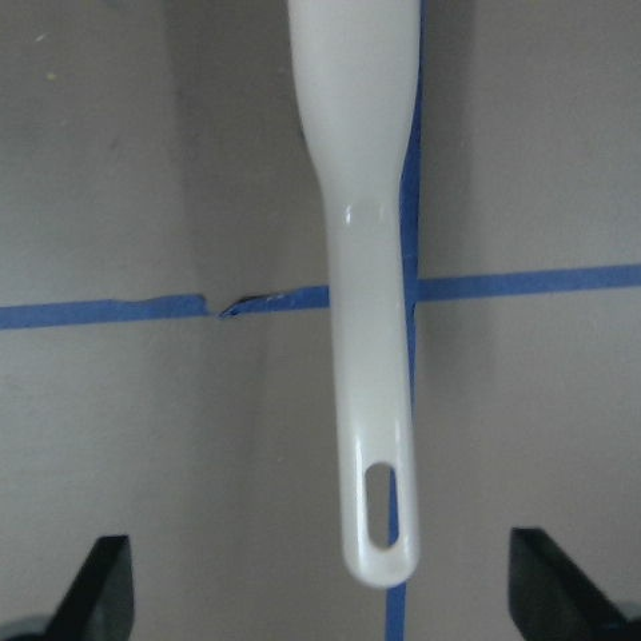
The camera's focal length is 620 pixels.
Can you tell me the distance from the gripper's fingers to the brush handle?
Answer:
approx. 14.0 cm
